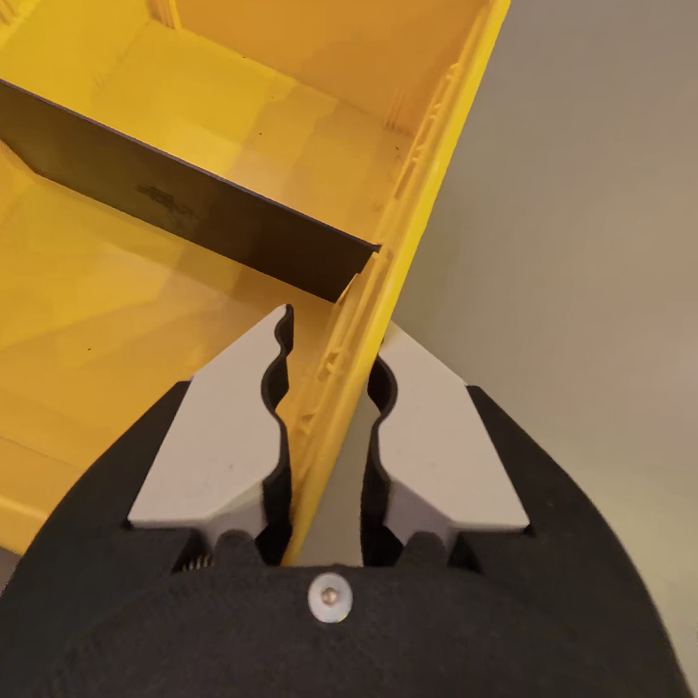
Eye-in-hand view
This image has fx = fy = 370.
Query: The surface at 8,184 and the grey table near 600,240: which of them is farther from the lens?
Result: The grey table near 600,240
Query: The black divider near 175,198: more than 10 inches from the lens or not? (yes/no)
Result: No
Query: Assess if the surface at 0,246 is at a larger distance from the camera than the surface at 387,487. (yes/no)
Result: Yes
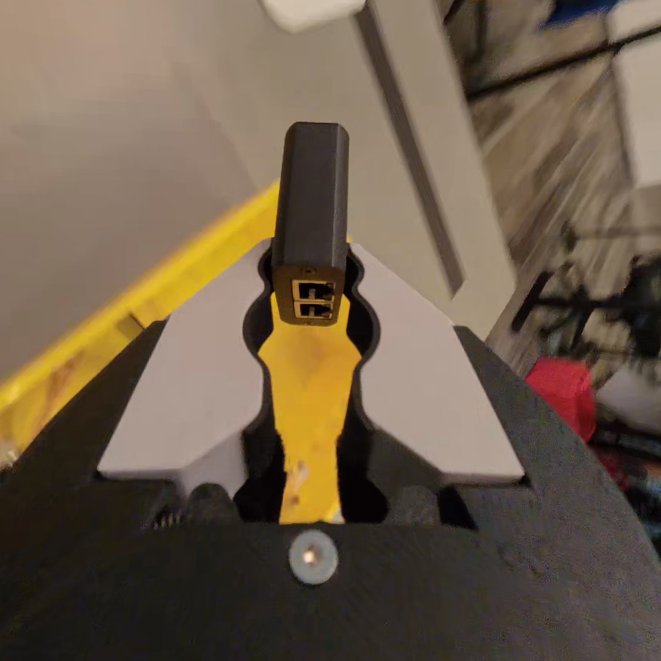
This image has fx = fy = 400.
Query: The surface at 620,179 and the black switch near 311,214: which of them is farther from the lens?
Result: The surface at 620,179
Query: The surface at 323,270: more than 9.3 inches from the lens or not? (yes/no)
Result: No
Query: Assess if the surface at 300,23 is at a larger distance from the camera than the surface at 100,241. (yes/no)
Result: Yes
